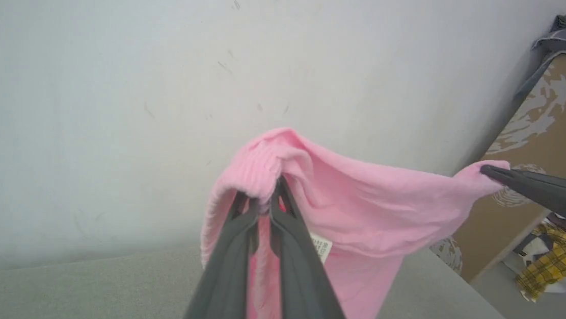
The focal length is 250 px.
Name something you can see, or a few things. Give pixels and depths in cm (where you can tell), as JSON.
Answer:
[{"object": "brown patterned box", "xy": [544, 136], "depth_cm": 80.2}, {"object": "small white label", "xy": [322, 247]}, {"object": "garment", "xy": [366, 212]}, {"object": "yellow checked cloth", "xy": [554, 263]}]

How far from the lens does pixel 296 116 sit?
541 millimetres

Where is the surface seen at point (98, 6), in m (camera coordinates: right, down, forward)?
(-0.241, -0.199, 0.299)

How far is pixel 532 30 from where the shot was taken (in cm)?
78.3

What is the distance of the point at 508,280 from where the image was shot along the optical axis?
1.24 meters

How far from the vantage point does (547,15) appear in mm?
775

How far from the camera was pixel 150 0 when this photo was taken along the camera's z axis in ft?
1.05

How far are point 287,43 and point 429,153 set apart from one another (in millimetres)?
697

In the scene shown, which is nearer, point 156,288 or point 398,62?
point 156,288

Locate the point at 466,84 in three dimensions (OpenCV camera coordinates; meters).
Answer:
(0.560, -0.227, 0.769)

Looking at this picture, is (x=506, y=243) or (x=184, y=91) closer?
(x=184, y=91)

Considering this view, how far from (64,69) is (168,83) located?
13.7 centimetres

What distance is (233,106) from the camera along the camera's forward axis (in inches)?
18.32

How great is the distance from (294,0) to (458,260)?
1138 millimetres

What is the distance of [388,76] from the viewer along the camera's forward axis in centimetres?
60.0

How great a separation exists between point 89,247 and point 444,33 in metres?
0.93

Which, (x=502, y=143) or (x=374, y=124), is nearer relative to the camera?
(x=374, y=124)

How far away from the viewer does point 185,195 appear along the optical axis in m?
0.53
